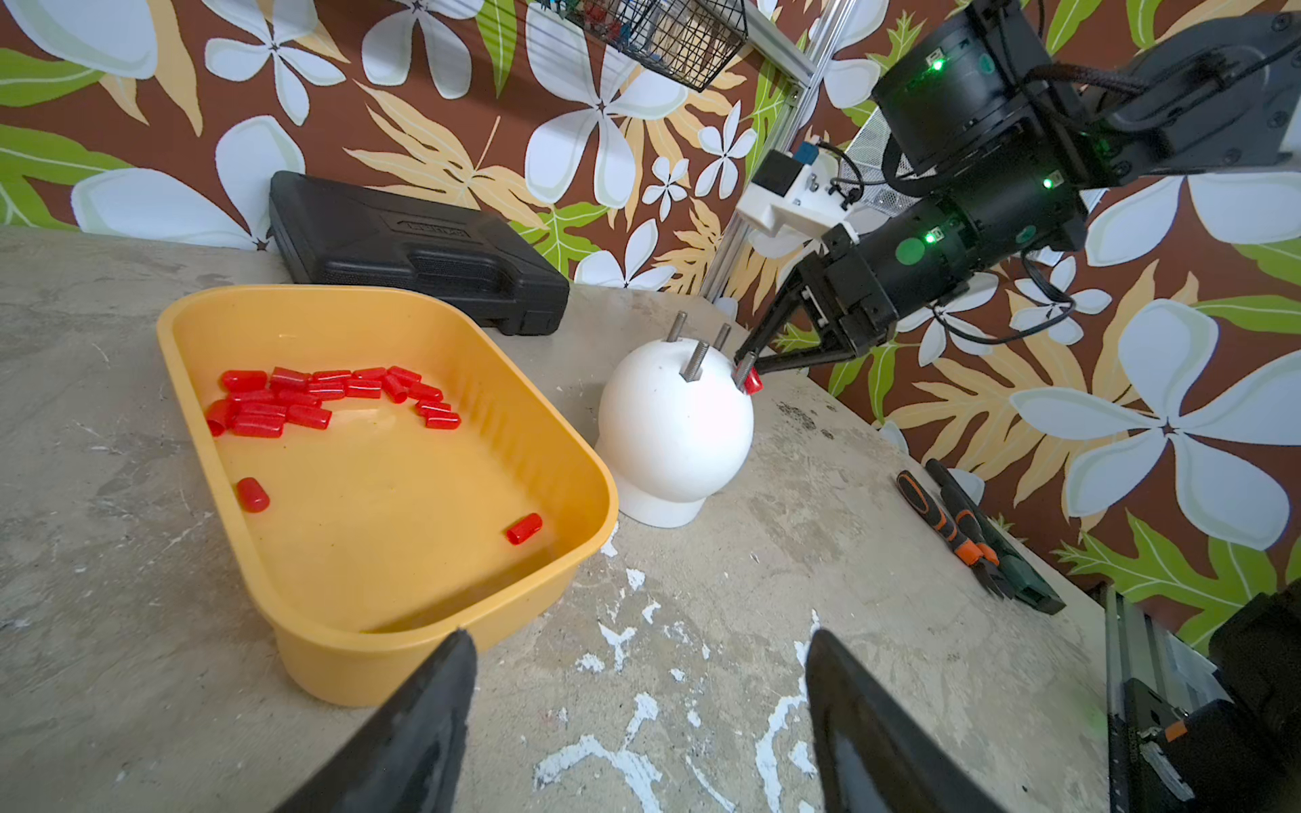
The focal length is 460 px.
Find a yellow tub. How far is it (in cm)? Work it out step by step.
Pixel: (377, 557)
Endpoints: (225, 528), (527, 379)
Size in pixels = √((527 − 225)² + (528 − 379)²) = 337 px
Real size ≈ 16.7 cm
Depth = focal length × real size ÷ size in pixels = 460 × 16.7 ÷ 337 = 22.8 cm
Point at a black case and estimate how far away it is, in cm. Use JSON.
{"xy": [354, 235], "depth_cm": 37.4}
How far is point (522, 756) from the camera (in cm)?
20.0
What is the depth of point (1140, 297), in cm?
53.6
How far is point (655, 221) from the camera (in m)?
0.772
